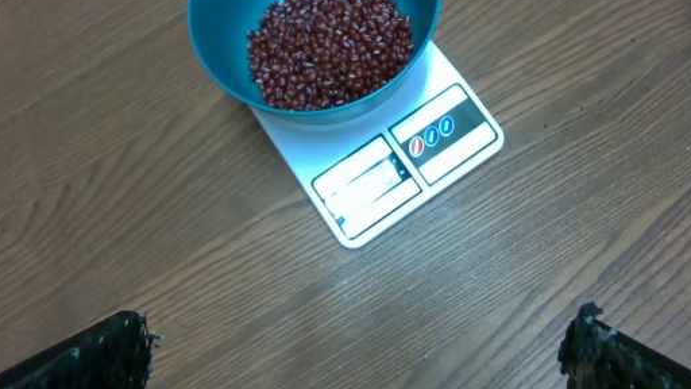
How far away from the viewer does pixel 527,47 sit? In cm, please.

36.5 cm from the camera.

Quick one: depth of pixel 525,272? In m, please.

I'd say 0.327 m.

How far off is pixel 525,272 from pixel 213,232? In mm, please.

Roughly 248 mm in a straight line.

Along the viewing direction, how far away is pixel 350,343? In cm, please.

33.3 cm or so.

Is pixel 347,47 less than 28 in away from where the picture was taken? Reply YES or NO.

YES

